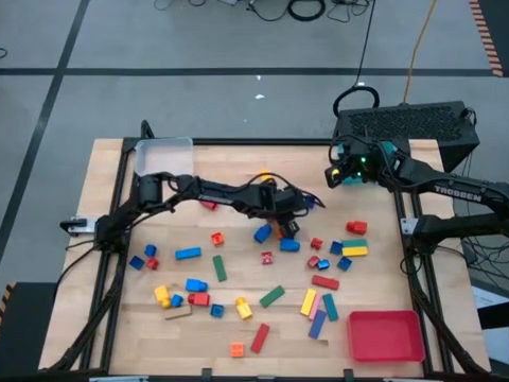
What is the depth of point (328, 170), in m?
0.879
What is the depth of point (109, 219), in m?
0.894
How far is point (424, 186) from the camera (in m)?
0.746
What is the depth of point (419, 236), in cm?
90.9
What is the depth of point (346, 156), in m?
0.855
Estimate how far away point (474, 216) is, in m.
0.796
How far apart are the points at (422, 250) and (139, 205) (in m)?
0.753
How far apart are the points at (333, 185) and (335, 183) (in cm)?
0.8
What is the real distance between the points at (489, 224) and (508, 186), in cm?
11.4
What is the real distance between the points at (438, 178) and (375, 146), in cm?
14.9
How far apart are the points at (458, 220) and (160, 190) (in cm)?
72.1
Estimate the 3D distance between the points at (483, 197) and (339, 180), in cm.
32.3
